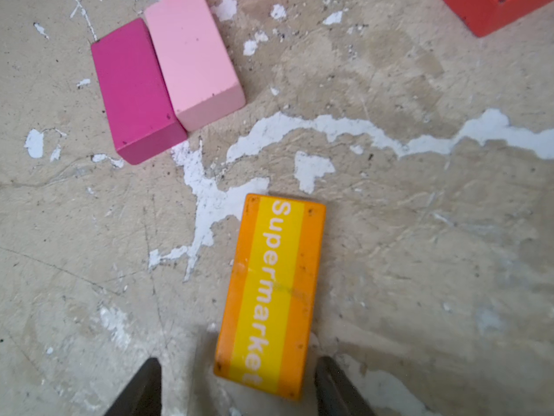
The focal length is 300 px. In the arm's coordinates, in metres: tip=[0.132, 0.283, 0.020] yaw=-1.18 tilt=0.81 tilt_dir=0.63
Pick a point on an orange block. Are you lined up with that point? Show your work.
Orange block: pixel (271, 296)
Spot straight below the gripper: (233, 376)
Error right in the picture: about 0.013 m
Error up in the picture: about 0.023 m
Picture right, in the arm's axes = (cos(yaw), sin(yaw)) = (cos(-1.18), sin(-1.18)) = (0.381, -0.925)
Picture up, in the arm's axes = (-sin(yaw), cos(yaw)) = (0.925, 0.381)
Move = error right * picture right + error up * picture up = 0.013 * (0.381, -0.925) + 0.023 * (0.925, 0.381) = (0.026, -0.003) m
New position = tip + move = (0.132, 0.283) + (0.026, -0.003) = (0.158, 0.280) m
Length of the move = sqrt(0.026^2 + (-0.003)^2) = 0.026 m
Lined up (within 0.02 m)? 0.026 >= 0.02, so no
